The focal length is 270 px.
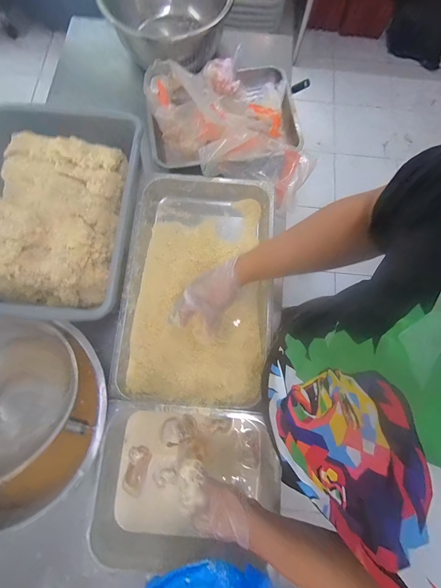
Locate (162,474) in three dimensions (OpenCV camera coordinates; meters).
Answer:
(-0.114, 0.354, 0.524)

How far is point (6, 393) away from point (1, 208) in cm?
35.4

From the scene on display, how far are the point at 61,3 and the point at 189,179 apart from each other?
2142 mm

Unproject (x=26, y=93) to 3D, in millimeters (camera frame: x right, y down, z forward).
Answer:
(-1410, -1457, 1942)

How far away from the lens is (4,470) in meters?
0.431

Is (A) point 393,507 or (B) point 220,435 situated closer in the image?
(A) point 393,507

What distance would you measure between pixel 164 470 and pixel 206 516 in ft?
0.510

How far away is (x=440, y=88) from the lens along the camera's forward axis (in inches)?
68.44

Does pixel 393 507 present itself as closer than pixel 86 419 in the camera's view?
Yes

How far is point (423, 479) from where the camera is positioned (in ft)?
0.581

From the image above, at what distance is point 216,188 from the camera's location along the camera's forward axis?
658 mm

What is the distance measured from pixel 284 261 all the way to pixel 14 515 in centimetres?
62.9

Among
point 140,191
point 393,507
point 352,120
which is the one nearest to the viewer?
point 393,507

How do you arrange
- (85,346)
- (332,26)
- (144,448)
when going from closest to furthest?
(85,346) → (144,448) → (332,26)

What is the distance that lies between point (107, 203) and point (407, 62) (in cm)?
240.9

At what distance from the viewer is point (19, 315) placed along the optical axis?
0.471 m

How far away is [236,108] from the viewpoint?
27.09 inches

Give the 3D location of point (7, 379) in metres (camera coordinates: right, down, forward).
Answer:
(-0.420, 0.169, 0.528)

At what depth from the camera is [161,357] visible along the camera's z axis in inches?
22.80

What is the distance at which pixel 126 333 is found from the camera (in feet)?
1.833

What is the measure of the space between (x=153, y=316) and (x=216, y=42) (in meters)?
0.841

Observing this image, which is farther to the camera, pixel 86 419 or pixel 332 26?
pixel 332 26

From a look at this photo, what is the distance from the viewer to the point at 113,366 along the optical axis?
0.546 meters
